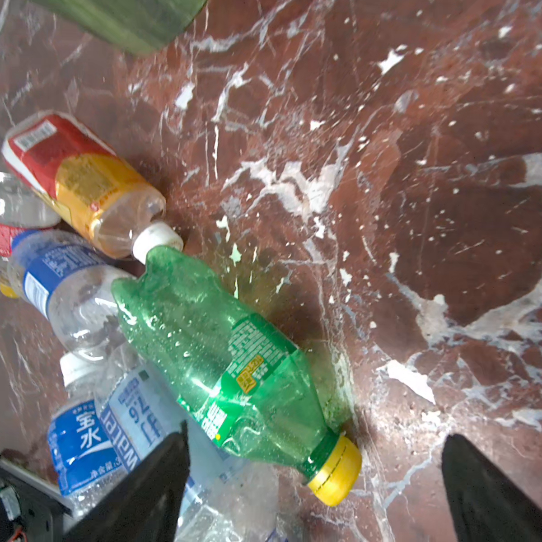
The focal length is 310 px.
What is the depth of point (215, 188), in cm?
22.0
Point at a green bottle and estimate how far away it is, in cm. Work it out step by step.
Location: (236, 371)
Edge pixels: (133, 279), (352, 486)
Size in pixels = √((352 - 133)² + (486 - 279)²) = 301 px
Real size ≈ 15.1 cm
Depth = focal length · real size / size in pixels = 310 · 15.1 / 301 = 15.6 cm
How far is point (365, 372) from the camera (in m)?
0.17
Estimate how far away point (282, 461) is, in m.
0.15
